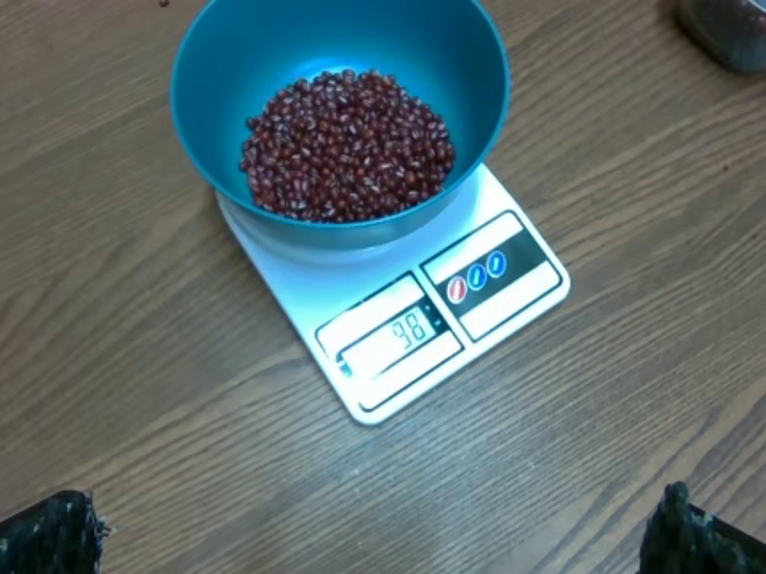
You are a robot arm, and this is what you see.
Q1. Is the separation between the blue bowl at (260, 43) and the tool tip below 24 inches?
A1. Yes.

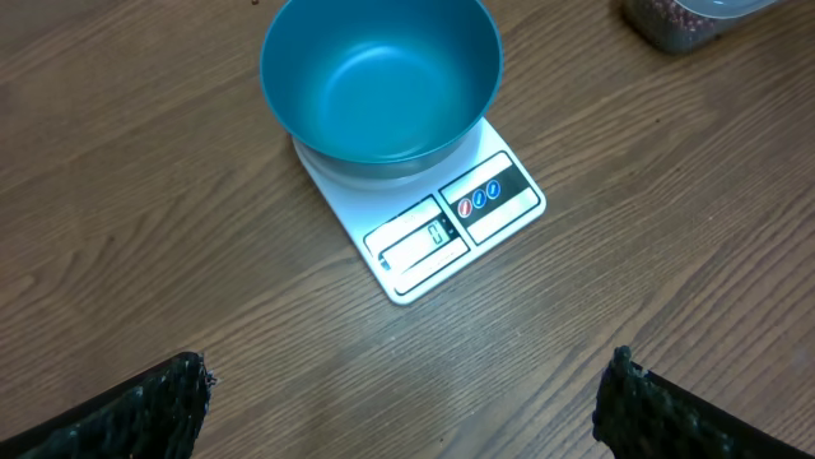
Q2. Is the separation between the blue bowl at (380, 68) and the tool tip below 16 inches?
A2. Yes.

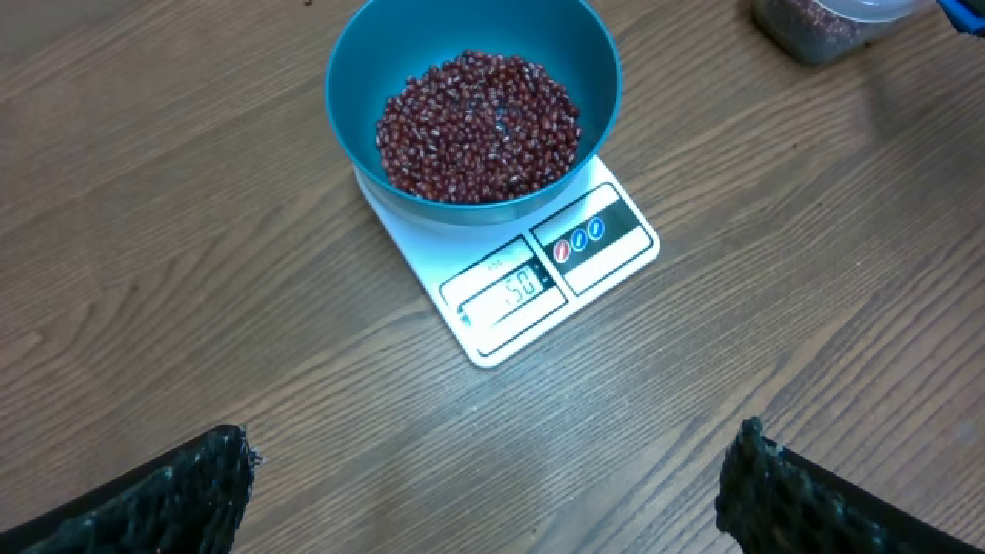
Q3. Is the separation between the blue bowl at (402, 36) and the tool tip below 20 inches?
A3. Yes.

